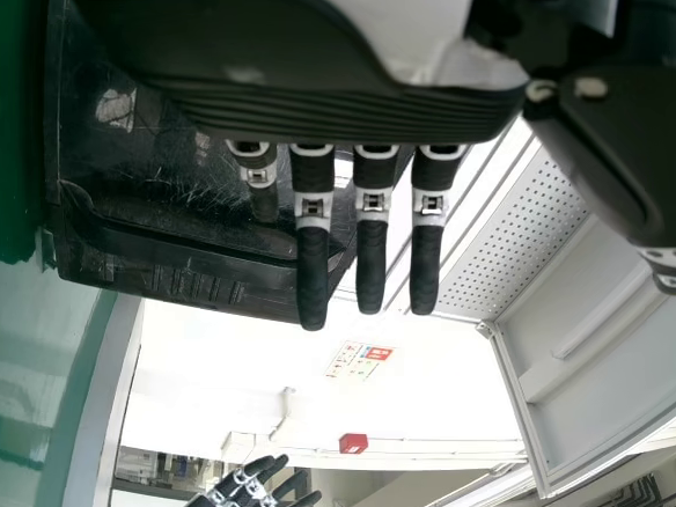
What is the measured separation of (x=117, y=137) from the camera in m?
0.25

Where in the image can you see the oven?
(186, 223)

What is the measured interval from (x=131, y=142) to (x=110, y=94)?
3.4 cm

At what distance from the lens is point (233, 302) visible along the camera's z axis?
0.37 meters

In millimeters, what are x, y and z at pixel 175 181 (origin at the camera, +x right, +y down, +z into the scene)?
(-105, -46, 278)

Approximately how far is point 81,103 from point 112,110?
0.02 meters

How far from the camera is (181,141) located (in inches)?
10.19

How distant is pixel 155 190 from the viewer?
0.28 metres

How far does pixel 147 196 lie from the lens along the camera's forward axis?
0.28 meters

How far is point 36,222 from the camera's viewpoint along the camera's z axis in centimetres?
31.1

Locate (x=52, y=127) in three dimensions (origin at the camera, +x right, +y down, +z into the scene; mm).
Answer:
(-179, -76, 240)

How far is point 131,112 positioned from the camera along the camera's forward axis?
0.24 meters

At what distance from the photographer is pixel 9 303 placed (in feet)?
0.92
